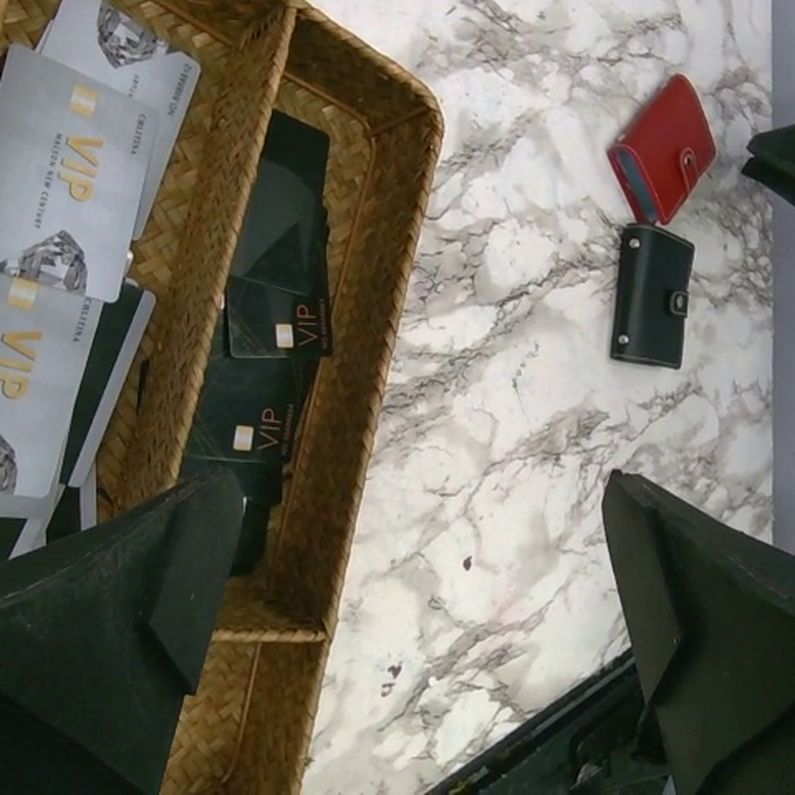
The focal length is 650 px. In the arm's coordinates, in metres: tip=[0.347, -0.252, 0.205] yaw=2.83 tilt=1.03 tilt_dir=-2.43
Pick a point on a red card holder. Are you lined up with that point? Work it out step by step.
Red card holder: pixel (666, 149)
Spot straight below the gripper: (161, 432)
Error right in the picture ≈ 0.366 m
Error up in the picture ≈ 0.197 m
Picture right, in the arm's axes = (cos(yaw), sin(yaw)) = (cos(2.83), sin(2.83)) = (-0.952, 0.307)
Picture up, in the arm's axes = (-sin(yaw), cos(yaw)) = (-0.307, -0.952)
Move = error right × picture right + error up × picture up = 0.366 × (-0.952, 0.307) + 0.197 × (-0.307, -0.952) = (-0.409, -0.075) m
Target = tip + move = (0.347, -0.252) + (-0.409, -0.075) = (-0.062, -0.327) m
Distance to move = √((-0.409)² + (-0.075)²) = 0.416 m
Lined up (within 0.02 m)? 0.416 ≥ 0.02, so no
